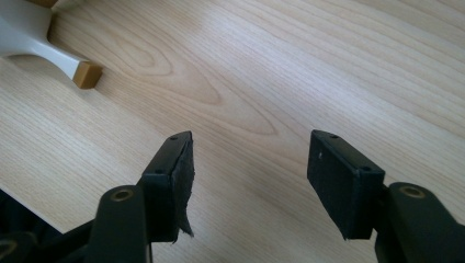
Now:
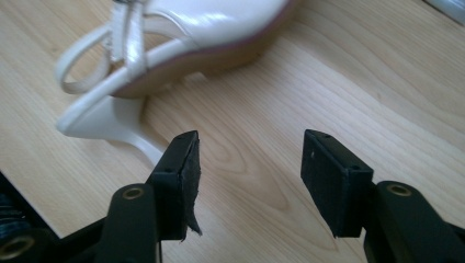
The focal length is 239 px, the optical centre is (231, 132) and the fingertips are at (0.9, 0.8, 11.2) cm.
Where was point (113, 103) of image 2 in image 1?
out of view
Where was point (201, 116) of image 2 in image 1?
[119, 26]
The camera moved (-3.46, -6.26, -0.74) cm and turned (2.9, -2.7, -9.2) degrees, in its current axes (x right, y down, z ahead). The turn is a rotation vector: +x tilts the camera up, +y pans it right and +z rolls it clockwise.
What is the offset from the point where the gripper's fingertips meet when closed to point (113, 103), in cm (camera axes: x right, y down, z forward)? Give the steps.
Same point in image 1: out of view, so can't triangulate
Estimated depth ≈ 13.2 cm
Right of the camera = (x − centre x) × depth ÷ focal length = (113 − 231) × 13.2 ÷ 239 = -6.5 cm
Down from the camera = (y − centre y) × depth ÷ focal length = (103 − 132) × 13.2 ÷ 239 = -1.6 cm
From the fingertips = (right, down, depth) − fingertips = (-6.5, -1.6, 13.2) − (0.9, 0.8, 11.2) = (-7.4, -2.4, 2.0) cm
Would the fingertips close on that exact spot? no
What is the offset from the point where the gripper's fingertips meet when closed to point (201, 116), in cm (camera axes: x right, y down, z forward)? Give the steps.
Same point in image 1: (119, 26)
Lens distortion: small
Without the rotation = (119, 26) rotated by (-2.9, 2.7, 9.2) degrees = (151, 27)
Disparity in y = 27 − 116 = -89 px
Pixels from centre = 27 − 132 = -105 px
Depth = (focal length × move down − pixels from centre × move ahead) ÷ disparity = (239 × (-6.26) − (-105) × (-0.74)) ÷ (-89) = (-1496.14 − 77.7) ÷ (-89) = -1573.84 ÷ (-89) = 17.7 cm
Right of the camera = (x − centre x) × depth ÷ focal length = (201 − 231) × 17.7 ÷ 239 = -2.2 cm
Down from the camera = (y − centre y) × depth ÷ focal length = (116 − 132) × 17.7 ÷ 239 = -1.2 cm
From the fingertips = (right, down, depth) − fingertips = (-2.2, -1.2, 17.7) − (0.9, 0.8, 11.2) = (-3.1, -2.0, 6.5) cm
Would the fingertips close on that exact spot? no
